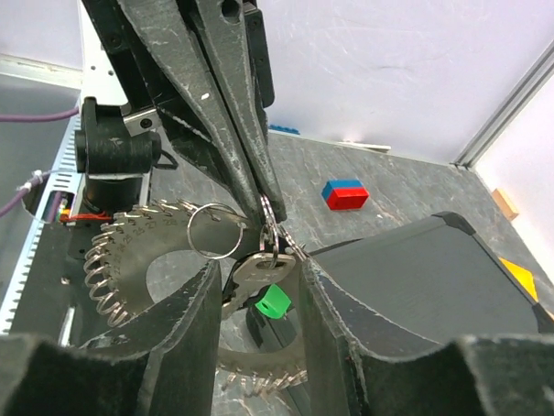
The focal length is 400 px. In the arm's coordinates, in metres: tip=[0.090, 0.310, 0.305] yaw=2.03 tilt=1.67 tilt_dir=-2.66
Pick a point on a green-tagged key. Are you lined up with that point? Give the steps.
Green-tagged key: at (273, 306)
Going straight down, the gripper lands at: (254, 278)
Offset right in the picture ≈ 0.014 m
Offset up in the picture ≈ 0.002 m
Picture right, in the arm's axes = (cos(yaw), sin(yaw)) = (cos(2.03), sin(2.03)) = (-0.443, 0.896)
Picture up, in the arm's axes = (-sin(yaw), cos(yaw)) = (-0.896, -0.443)
Move = offset right × picture right + offset up × picture up = 0.014 × (-0.443, 0.896) + 0.002 × (-0.896, -0.443) = (-0.008, 0.012) m
Target = tip + move = (0.090, 0.310) + (-0.008, 0.012) = (0.082, 0.322) m
Distance to move = √((-0.008)² + 0.012²) = 0.014 m
Lined up (within 0.02 m)? 0.014 < 0.02, so yes
